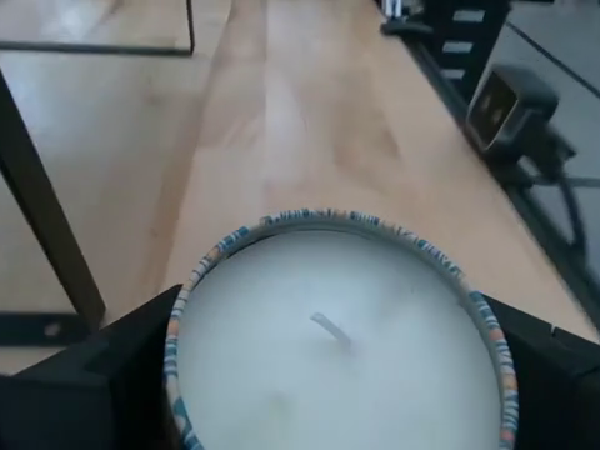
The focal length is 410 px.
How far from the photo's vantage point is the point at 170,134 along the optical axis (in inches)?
11.17

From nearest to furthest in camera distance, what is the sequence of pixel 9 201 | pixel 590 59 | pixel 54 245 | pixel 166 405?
pixel 166 405 → pixel 54 245 → pixel 9 201 → pixel 590 59

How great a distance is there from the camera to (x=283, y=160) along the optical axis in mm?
276

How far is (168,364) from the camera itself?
0.221 ft

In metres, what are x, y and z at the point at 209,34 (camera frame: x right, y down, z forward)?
(-0.098, -0.204, 0.430)

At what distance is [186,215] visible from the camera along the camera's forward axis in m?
0.226

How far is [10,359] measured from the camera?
14.9cm

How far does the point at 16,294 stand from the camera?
17.0 centimetres

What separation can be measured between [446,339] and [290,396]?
0.033 meters

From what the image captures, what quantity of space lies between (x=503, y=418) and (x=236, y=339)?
0.166ft

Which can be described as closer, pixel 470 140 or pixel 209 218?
pixel 209 218

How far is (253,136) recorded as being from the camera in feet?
0.965

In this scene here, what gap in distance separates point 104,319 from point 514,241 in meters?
0.227

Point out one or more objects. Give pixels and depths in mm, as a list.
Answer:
- candle (335, 338): 79 mm

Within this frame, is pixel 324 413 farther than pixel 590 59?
No

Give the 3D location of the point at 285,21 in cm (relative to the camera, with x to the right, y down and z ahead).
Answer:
(-1.8, -24.1, 48.0)

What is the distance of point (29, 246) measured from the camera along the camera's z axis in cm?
19.1

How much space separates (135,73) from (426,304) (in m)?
0.345
